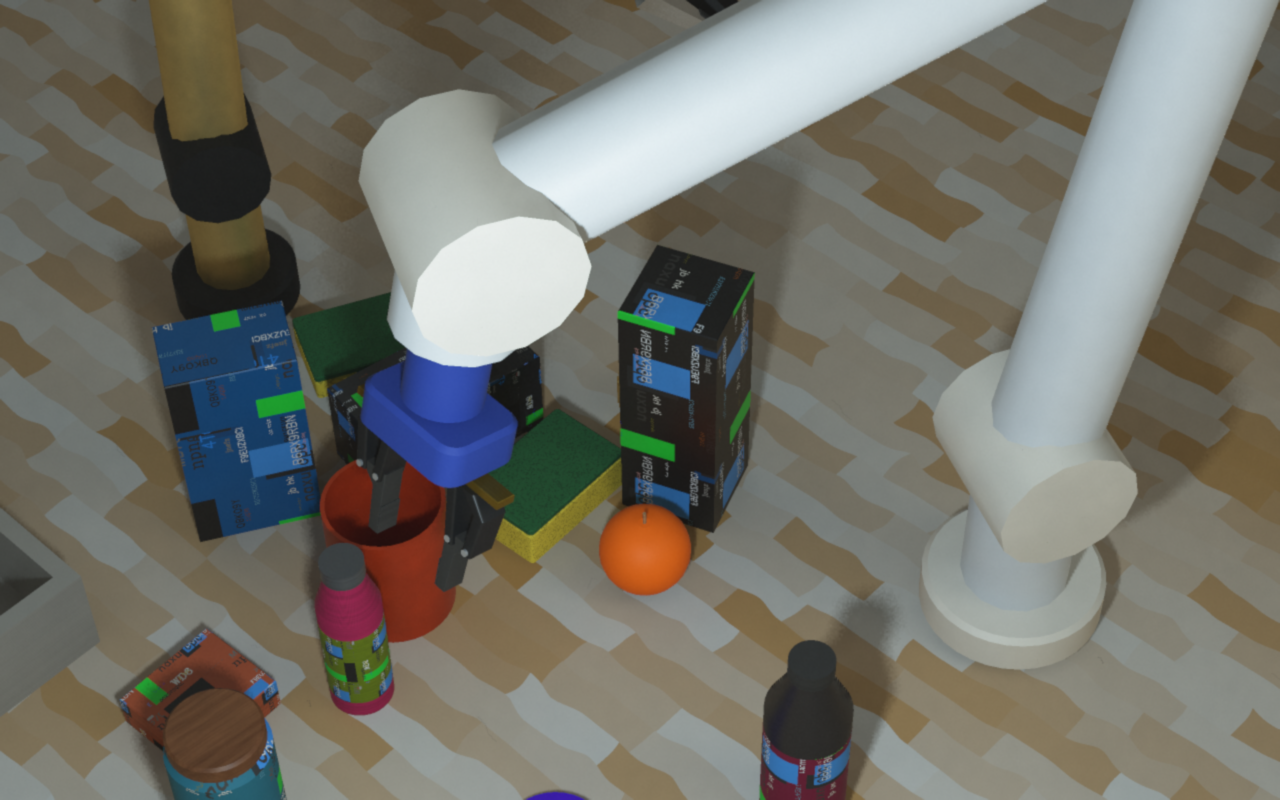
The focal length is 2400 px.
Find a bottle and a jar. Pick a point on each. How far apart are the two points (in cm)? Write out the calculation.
Bottle: pixel (806, 729), depth ≈ 149.1 cm
Jar: pixel (221, 749), depth ≈ 147.7 cm
Offset in the image plane ≈ 36.1 cm
Depth offset = 149.1 - 147.7 = 1.4 cm
Distance = sqrt(offset in the image plane^2 + depth offset^2) = sqrt(36.1^2 + 1.4^2) = 36.1 cm
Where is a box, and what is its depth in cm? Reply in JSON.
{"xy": [685, 385], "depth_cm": 165.4}
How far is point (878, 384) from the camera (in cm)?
185.8
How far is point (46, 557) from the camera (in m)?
1.656
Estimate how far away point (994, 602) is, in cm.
166.6
